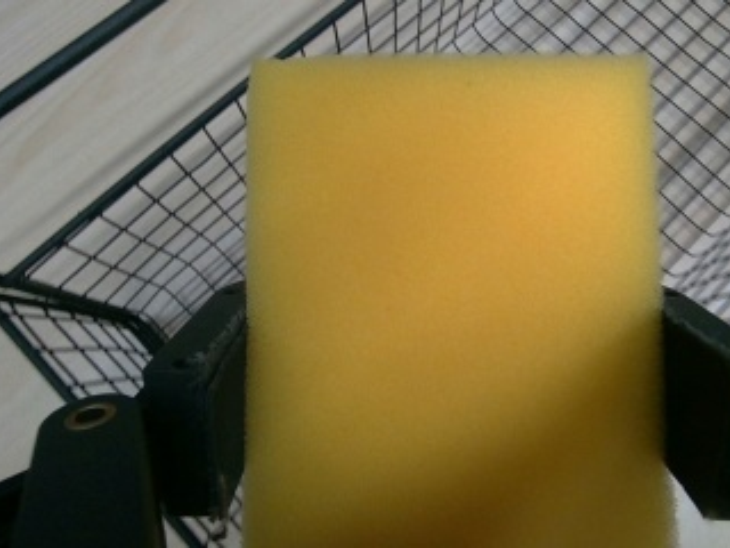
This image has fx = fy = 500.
the sponge @ x=452, y=297 observed depth: 3.0 inches
the point at x=569, y=160 observed depth: 3.0 inches
extra depth of the point at x=190, y=313 over the point at x=334, y=115: 5.2 inches
the sponge @ x=452, y=297 ↔ the point at x=626, y=199 distance: 1.3 inches
estimated depth of the point at x=425, y=453: 3.0 inches
